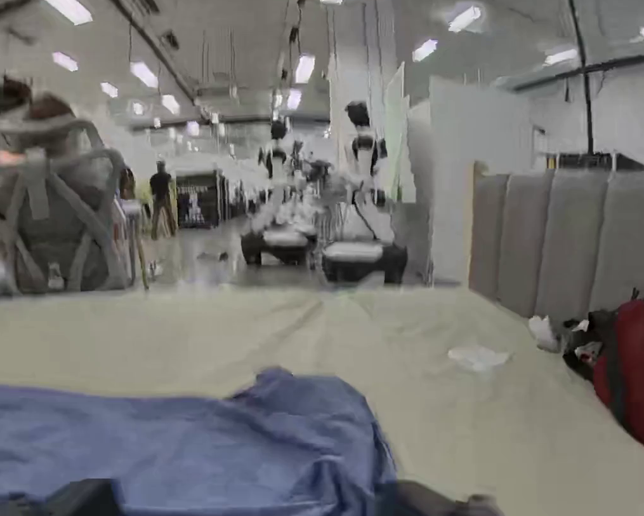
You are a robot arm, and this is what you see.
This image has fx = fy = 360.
**Question:** does the surface at column 205, row 297 sit closer to the lens than the surface at column 19, row 386 does
Options: No | Yes
**Answer:** No

**Question:** Range to the surface at column 287, row 250?
Options: 112 cm | 204 cm | 373 cm
**Answer:** 373 cm

**Question:** Checking: how far is the surface at column 205, row 297 from the surface at column 287, row 250?
Options: 143 cm | 284 cm
**Answer:** 284 cm

**Question:** What distance separates the surface at column 20, row 389 from the camera?
Options: 36 cm | 55 cm
**Answer:** 36 cm

**Question:** Of the surface at column 413, row 236 and the surface at column 431, row 150, which sits deeper in the scene?
Options: the surface at column 413, row 236 | the surface at column 431, row 150
**Answer:** the surface at column 413, row 236

**Question:** At what distance from the camera does the surface at column 95, row 428 appear?
Options: 7 cm | 3 cm | 32 cm | 15 cm
**Answer:** 32 cm

**Question:** how far away is the surface at column 20, row 389 from the surface at column 95, row 428
Options: 10 cm | 17 cm
**Answer:** 17 cm

**Question:** Between the surface at column 19, row 386 and the surface at column 431, row 150, how far is it?
Options: 169 cm | 320 cm | 607 cm
**Answer:** 320 cm

